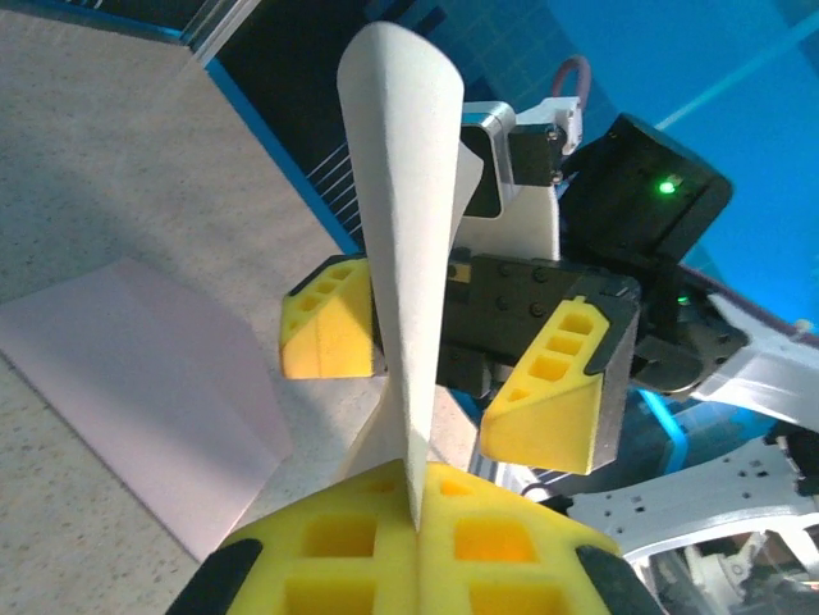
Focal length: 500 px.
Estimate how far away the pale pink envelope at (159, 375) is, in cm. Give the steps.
Real span ≈ 21.8 cm
Opposite edges: (70, 281), (262, 485)
Span in pixels = √((262 - 70)² + (485 - 281)²) = 280 px
Depth = focal length × real span / span in pixels = 500 × 21.8 / 280 = 38.9 cm
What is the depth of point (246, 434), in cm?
42.7
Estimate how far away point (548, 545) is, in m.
0.06
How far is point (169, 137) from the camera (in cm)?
55.8
